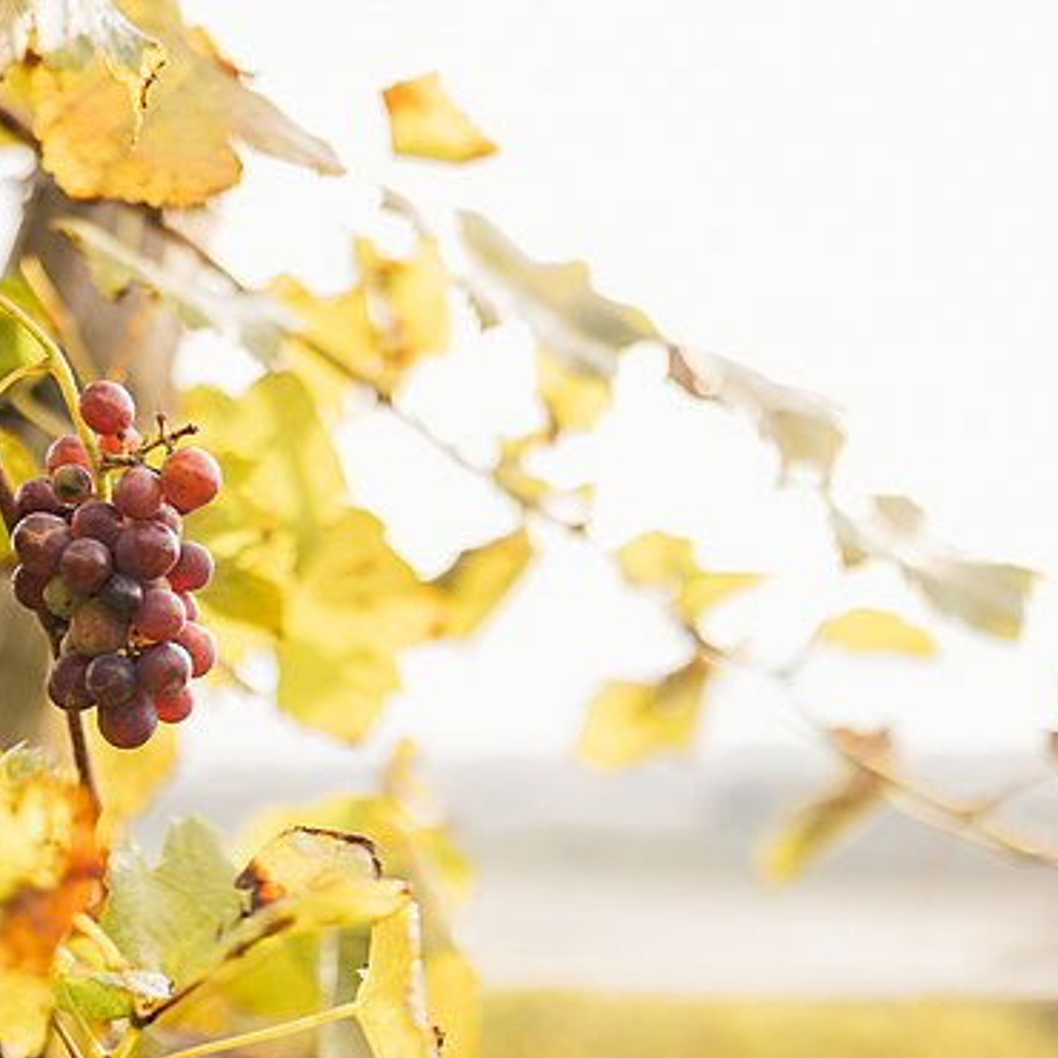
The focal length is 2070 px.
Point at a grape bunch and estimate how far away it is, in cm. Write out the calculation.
Location: (112, 567)
Edge pixels: (84, 390), (141, 744)
Size in pixels = √((141 - 84)² + (744 - 390)²) = 359 px
Real size ≈ 9.8 cm
Distance = focal length × real size / size in pixels = 2070 × 9.8 / 359 = 56.5 cm
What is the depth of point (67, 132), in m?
0.633
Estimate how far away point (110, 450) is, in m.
0.599
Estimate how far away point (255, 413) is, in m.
0.802
